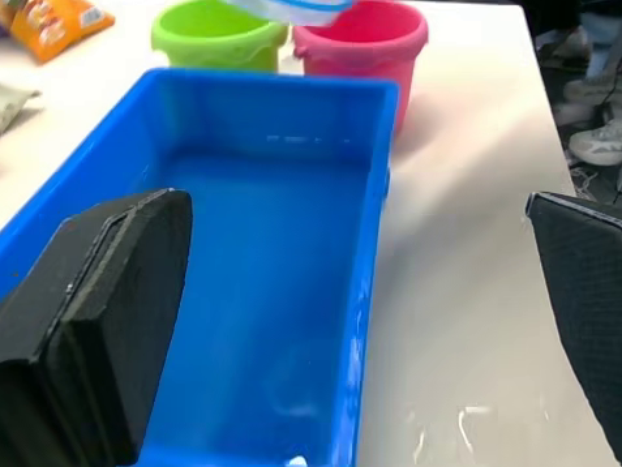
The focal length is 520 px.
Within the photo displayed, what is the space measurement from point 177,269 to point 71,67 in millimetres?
600

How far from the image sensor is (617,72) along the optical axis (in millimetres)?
1499

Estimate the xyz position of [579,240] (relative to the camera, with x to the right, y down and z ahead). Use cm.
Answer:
(4.3, 0.1, 8.0)

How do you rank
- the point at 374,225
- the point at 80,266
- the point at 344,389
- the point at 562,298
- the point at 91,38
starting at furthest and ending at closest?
the point at 91,38 → the point at 374,225 → the point at 344,389 → the point at 562,298 → the point at 80,266

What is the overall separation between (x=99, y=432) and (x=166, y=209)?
0.109 feet

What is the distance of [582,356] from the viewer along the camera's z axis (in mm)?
79

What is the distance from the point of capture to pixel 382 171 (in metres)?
0.28

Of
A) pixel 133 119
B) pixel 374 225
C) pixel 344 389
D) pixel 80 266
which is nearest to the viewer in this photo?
pixel 80 266

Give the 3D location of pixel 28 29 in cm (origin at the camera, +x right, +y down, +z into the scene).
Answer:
(-32.8, -23.7, 59.7)

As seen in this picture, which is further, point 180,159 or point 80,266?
point 180,159

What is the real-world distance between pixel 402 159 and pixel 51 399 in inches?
15.35

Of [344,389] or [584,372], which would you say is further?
[344,389]

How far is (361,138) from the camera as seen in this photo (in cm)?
37.7

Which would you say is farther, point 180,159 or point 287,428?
point 180,159

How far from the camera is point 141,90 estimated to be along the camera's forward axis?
369 mm

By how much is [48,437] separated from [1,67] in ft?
2.20

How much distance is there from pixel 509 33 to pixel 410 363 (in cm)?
48.6

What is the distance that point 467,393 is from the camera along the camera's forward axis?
261 mm

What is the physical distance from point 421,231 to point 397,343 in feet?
0.33

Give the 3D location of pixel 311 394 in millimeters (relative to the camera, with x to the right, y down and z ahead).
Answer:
(0, 80, 253)

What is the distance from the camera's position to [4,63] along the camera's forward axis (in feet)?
2.00

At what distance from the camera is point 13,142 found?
0.48 metres

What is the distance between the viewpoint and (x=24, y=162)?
1.484 ft
